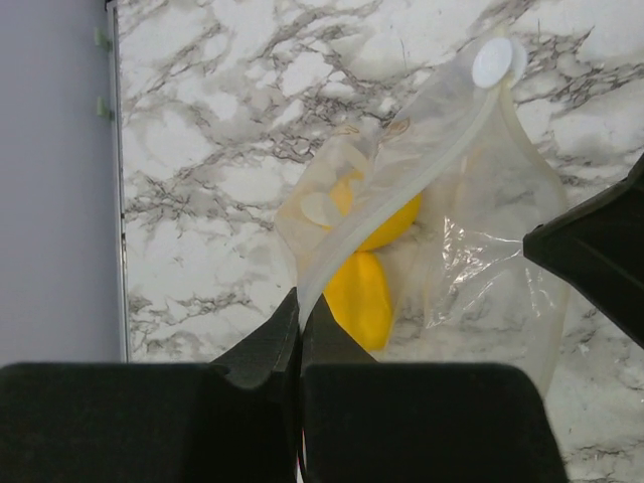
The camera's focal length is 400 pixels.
For this image, determine the depth of point (78, 126). Answer in centimetres. Just the number.
Answer:
51.6
distance from camera to point (497, 136), in centimetres? Just the number.
Answer:
32.5
Need depth of point (84, 33) from the camera. Answer in centimetres. Just the number.
Answer:
53.8
Let me know how far beyond point (354, 355) point (486, 25) sits along the viewing direction. Answer in centimetres. Just the number.
Answer:
25.1
Depth reading at point (309, 380), in centimetres? Just the number.
Answer:
3.3
Need depth of point (490, 271) from the camera. Answer in centimetres. Just the number.
Answer:
32.5
How far from point (354, 355) is point (309, 380), in centimetres? Just the number.
Answer:
5.1
